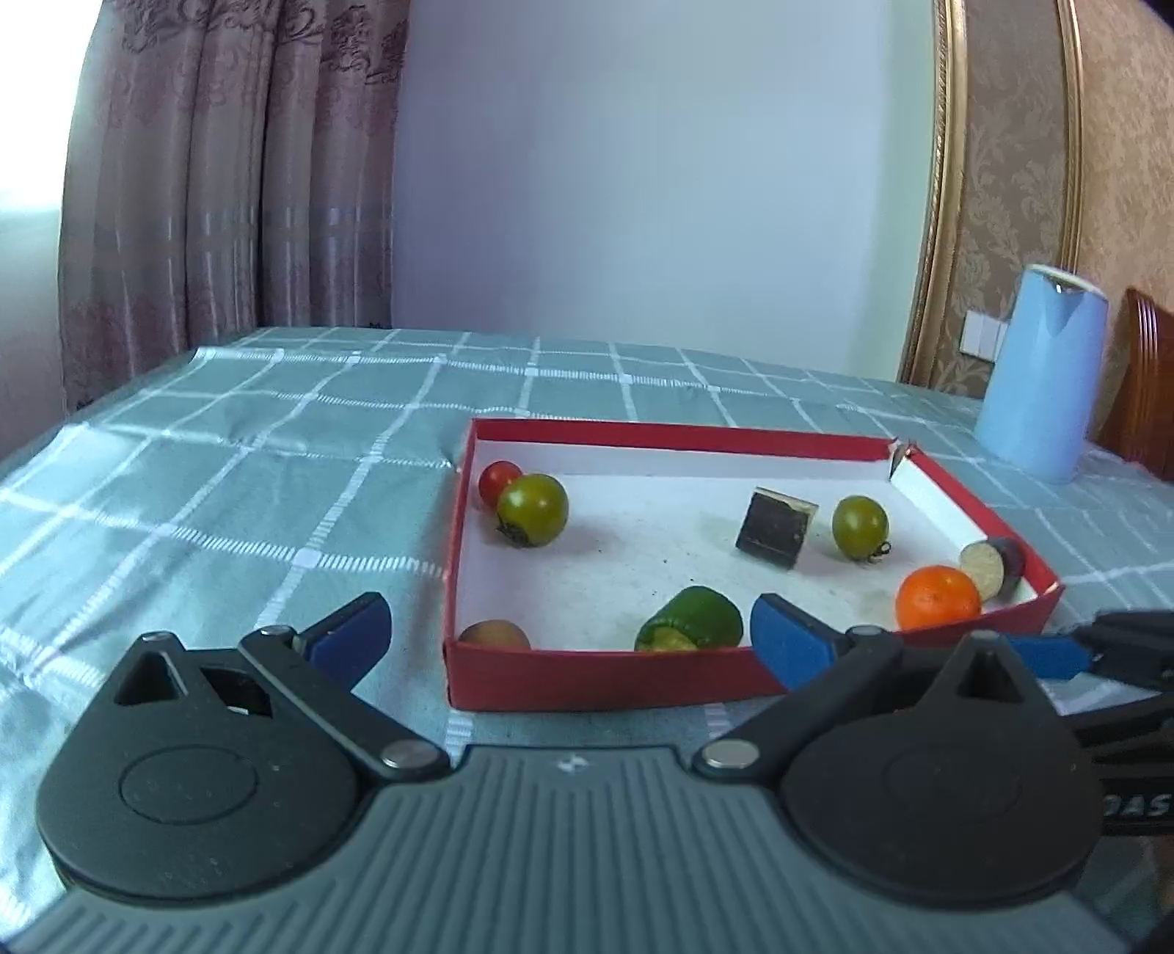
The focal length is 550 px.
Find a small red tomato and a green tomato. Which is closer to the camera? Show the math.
Small red tomato: at (499, 475), depth ≈ 29.4 cm
Green tomato: at (532, 505), depth ≈ 26.3 cm
Compare the depths: 26.3 < 29.4
Answer: green tomato
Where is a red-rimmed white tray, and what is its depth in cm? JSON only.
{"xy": [658, 494], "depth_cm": 33.5}
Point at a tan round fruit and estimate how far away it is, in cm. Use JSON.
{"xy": [491, 630], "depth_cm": 18.2}
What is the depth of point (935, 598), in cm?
21.1
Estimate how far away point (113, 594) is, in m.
0.187
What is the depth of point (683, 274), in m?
1.164
